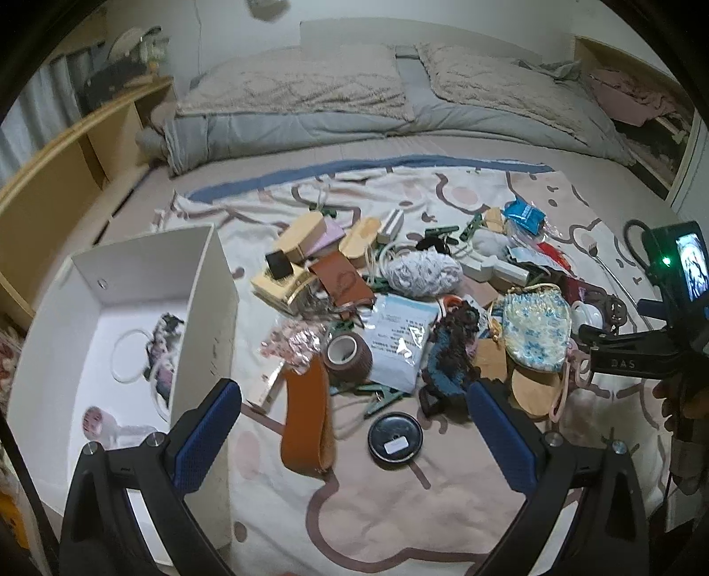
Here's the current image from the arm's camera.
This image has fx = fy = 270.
the brown tape roll at (345, 355) width (real) (centimeters)	4.6
the brown tape roll at (345, 355)–the black round lid at (395, 438) distance (centimeters)	8.6
measured depth of the black round lid at (395, 438) (centimeters)	21.0
